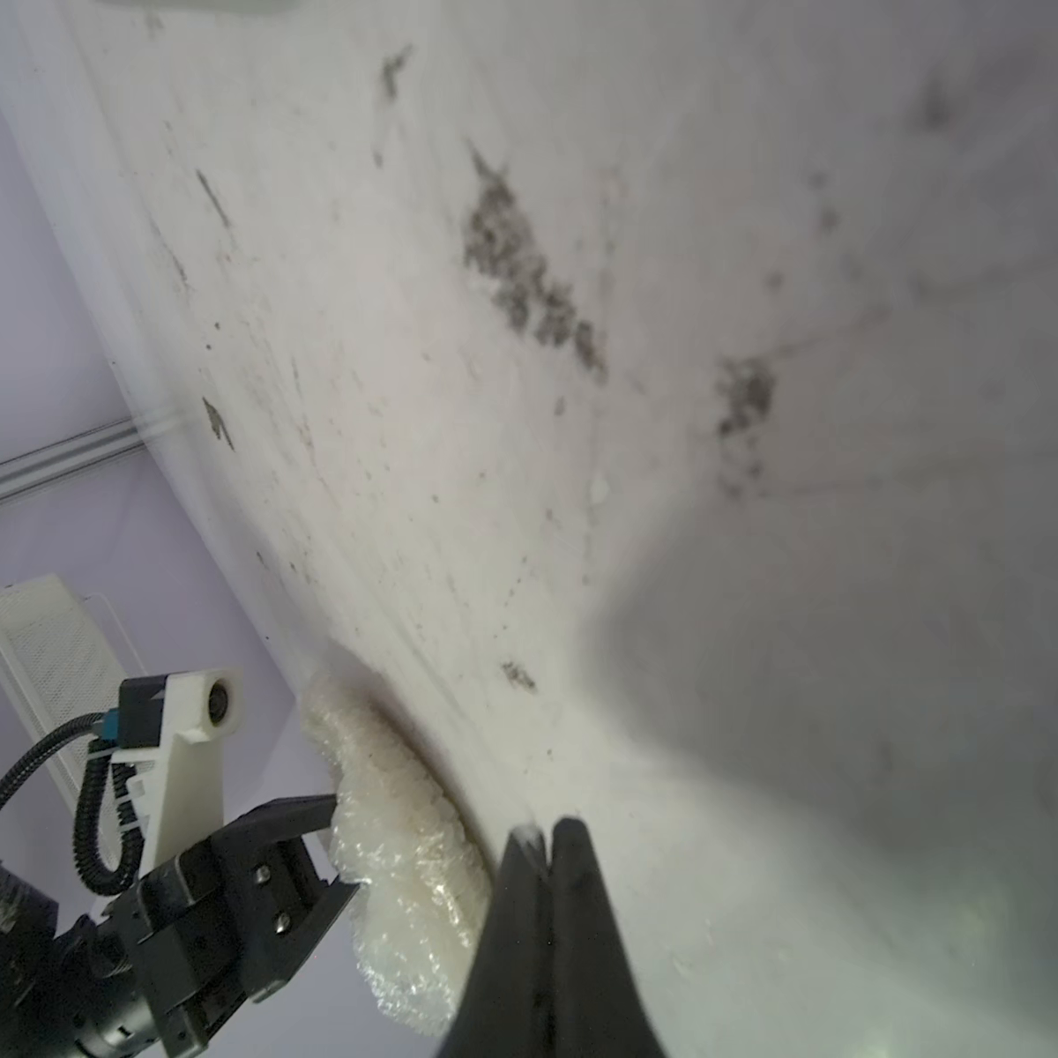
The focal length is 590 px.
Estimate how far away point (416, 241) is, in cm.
8.8
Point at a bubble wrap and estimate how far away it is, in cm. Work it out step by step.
Position in the image: (404, 850)
Edge pixels: (334, 865), (464, 831)
Apparent size = sqrt((464 - 334)^2 + (865 - 831)^2) = 134 px
Actual size ≈ 5.5 cm
Distance = focal length * actual size / apparent size = 590 * 5.5 / 134 = 24.2 cm
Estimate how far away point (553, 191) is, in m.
0.06
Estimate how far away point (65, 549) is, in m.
0.72
